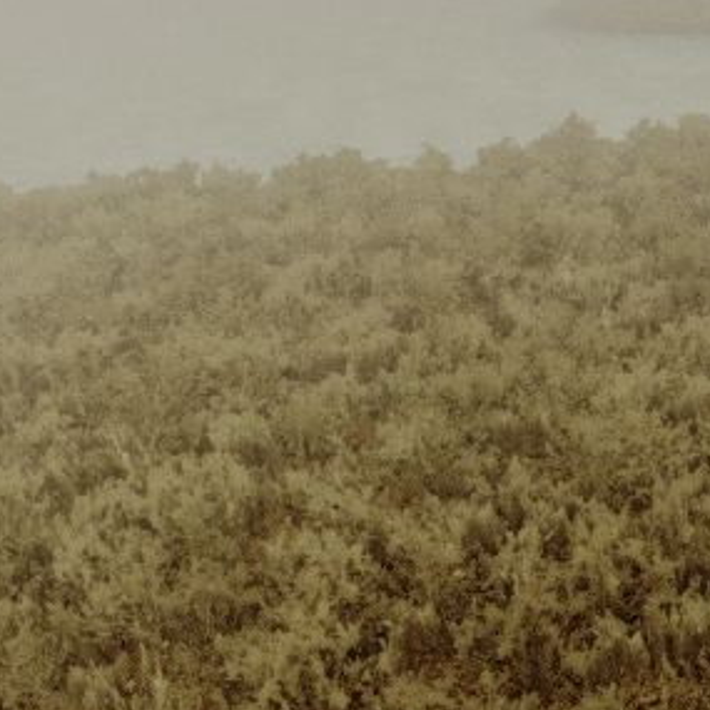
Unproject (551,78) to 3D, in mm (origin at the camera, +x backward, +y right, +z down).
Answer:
(-21475, 5547, -7733)

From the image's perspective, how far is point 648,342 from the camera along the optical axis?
6.50 m

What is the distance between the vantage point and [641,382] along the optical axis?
5482 millimetres

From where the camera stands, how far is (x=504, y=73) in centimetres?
2281

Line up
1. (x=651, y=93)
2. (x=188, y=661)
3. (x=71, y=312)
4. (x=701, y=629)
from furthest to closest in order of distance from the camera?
(x=651, y=93), (x=71, y=312), (x=188, y=661), (x=701, y=629)

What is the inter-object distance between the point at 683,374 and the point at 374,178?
671 centimetres

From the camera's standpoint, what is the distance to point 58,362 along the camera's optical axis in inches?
282

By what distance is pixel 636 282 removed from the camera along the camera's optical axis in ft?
24.7

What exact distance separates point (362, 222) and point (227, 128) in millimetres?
10944

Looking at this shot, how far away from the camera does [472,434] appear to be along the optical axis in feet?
18.0

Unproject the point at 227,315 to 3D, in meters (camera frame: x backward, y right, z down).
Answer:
(-7.59, -1.12, -0.38)

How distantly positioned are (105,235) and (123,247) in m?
1.15

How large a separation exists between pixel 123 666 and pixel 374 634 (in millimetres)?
1324

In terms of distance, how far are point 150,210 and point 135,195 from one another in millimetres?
1067

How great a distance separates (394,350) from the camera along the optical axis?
7.23 metres

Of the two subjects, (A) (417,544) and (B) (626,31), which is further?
(B) (626,31)

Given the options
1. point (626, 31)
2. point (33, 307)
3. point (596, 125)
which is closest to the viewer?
point (33, 307)

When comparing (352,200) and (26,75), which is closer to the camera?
(352,200)

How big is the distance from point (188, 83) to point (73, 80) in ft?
16.1

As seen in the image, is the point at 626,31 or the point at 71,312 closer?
the point at 71,312

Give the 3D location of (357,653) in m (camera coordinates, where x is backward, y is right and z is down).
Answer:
(-4.41, 0.04, 1.62)

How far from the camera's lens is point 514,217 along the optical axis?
8.88m

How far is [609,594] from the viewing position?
4275 millimetres
